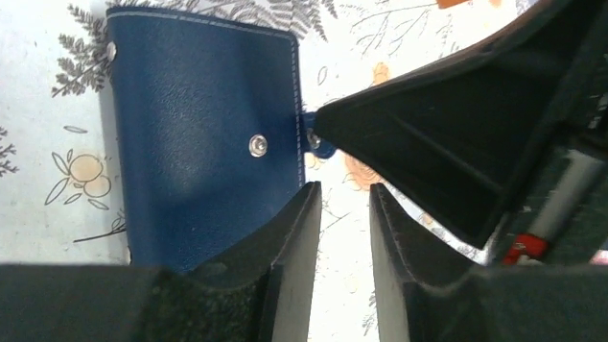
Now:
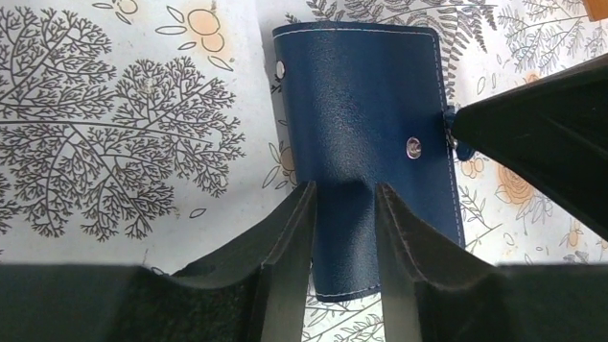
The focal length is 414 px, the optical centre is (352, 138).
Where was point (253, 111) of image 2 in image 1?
[26, 119]
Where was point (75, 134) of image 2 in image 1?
out of view
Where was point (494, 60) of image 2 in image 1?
[336, 49]
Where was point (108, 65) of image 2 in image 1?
out of view
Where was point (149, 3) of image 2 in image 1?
out of view
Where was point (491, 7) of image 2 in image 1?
out of view
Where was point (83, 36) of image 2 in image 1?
out of view
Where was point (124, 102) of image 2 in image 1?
out of view
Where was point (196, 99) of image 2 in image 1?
out of view
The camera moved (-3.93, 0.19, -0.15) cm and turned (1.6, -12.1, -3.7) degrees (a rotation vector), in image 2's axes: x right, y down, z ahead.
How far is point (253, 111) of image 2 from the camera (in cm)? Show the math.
Same point in image 1: (26, 119)
Lens distortion: small
With the camera's turn undone = (26, 119) rotated by (-1.6, 12.1, 3.7) degrees = (151, 116)
Parallax in x = 151 − 253 = -102 px
Pixels from centre = 151 − 352 = -201 px
Depth = (focal length × move right − pixels from centre × move ahead) ÷ parallax = (414 × (-3.93) − (-201) × (-0.15)) ÷ (-102) = (-1627.02 − 30.15) ÷ (-102) = -1657.17 ÷ (-102) = 16.2 cm
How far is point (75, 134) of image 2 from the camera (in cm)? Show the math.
Same point in image 1: out of view, so can't triangulate
Estimated depth ≈ 12.3 cm
